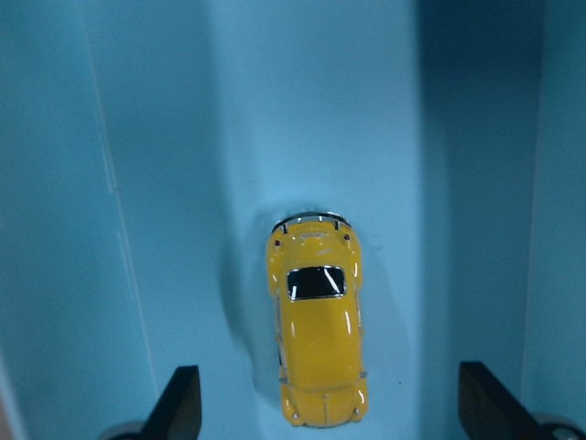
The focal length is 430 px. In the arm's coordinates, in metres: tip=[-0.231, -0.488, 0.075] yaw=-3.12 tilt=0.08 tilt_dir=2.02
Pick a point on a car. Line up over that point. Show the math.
Car: at (314, 256)
Spot straight below the gripper: (319, 336)
Offset right in the image ≈ -0.001 m
Offset up in the image ≈ 0.035 m
Image right, in the arm's axes = (cos(yaw), sin(yaw)) = (cos(-3.12), sin(-3.12)) = (-1.000, -0.022)
Image up, in the arm's axes = (-sin(yaw), cos(yaw)) = (0.022, -1.000)
Move = offset right × image right + offset up × image up = -0.001 × (-1.000, -0.022) + 0.035 × (0.022, -1.000) = (0.002, -0.035) m
New position = tip + move = (-0.231, -0.488) + (0.002, -0.035) = (-0.229, -0.523) m
Distance to move = √(0.002² + (-0.035)²) = 0.035 m
Lined up already (within 0.02 m)? 0.035 ≥ 0.02, so no
